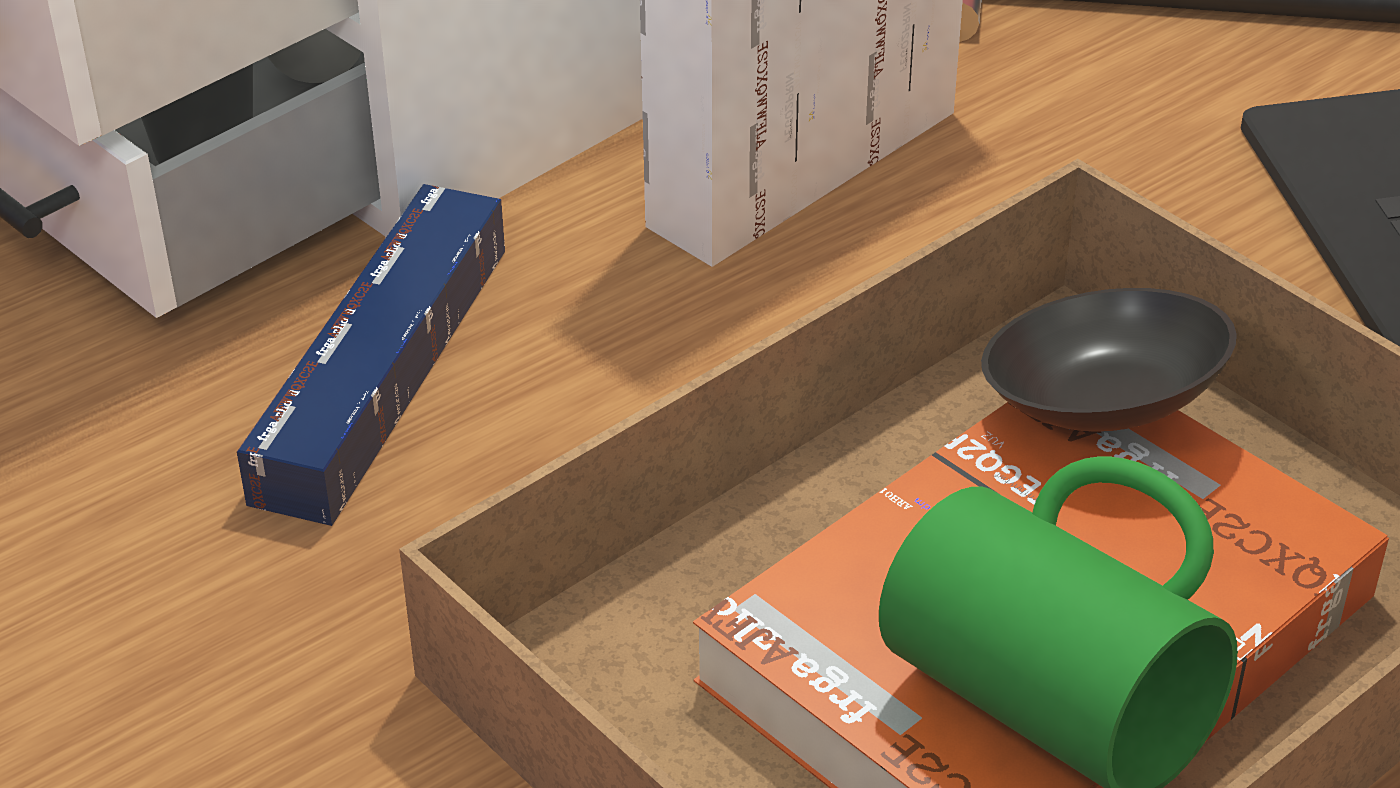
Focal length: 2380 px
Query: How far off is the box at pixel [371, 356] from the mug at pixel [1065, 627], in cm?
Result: That's roughly 38.6 cm.
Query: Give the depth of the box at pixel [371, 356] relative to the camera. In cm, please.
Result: I'd estimate 109.9 cm.
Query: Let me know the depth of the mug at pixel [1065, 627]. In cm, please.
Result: About 85.7 cm from the camera.
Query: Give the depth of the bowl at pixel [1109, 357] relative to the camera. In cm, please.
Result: Roughly 108.0 cm from the viewpoint.
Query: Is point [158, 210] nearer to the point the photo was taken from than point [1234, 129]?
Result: yes
